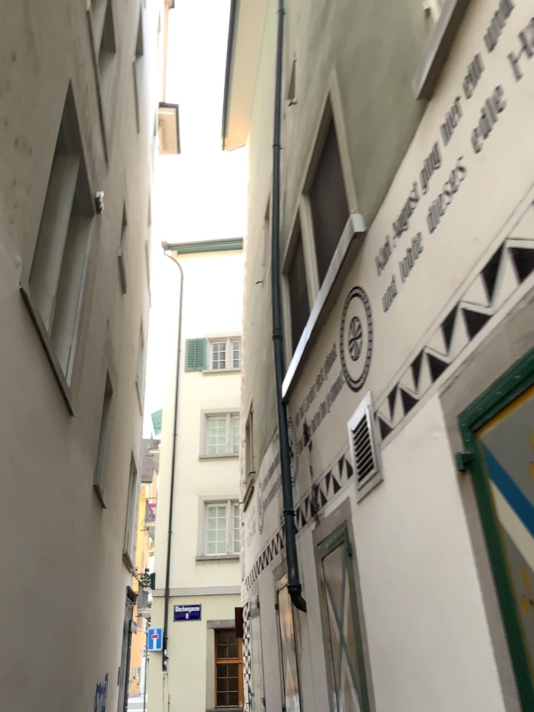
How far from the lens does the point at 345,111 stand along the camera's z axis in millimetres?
4000

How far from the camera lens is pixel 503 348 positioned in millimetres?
2123

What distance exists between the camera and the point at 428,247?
281 centimetres

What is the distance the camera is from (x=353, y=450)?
3.90 m

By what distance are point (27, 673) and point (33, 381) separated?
1.96 meters

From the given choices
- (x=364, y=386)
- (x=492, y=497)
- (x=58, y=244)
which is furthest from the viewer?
(x=58, y=244)

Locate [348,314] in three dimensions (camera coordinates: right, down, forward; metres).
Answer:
(0.55, -0.28, 4.14)

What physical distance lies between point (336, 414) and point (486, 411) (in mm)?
2217

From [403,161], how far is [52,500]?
136 inches

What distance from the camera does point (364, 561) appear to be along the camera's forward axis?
12.2 feet

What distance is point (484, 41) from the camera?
2314 mm

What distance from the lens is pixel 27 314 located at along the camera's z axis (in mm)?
3508

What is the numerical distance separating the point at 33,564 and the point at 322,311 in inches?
110

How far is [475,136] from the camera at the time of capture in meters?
2.37

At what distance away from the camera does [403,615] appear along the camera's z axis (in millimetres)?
3039

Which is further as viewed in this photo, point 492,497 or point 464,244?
point 464,244

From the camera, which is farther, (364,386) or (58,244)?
(58,244)

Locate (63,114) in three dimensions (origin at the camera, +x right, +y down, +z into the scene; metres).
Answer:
(-1.48, -1.74, 4.33)

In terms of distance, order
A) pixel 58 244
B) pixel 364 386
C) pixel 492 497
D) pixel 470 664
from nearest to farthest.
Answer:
pixel 492 497 → pixel 470 664 → pixel 364 386 → pixel 58 244

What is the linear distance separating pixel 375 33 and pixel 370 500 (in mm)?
2834

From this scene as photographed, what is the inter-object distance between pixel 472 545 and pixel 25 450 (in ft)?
8.17

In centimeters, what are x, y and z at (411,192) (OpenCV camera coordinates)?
(73, -83, 305)
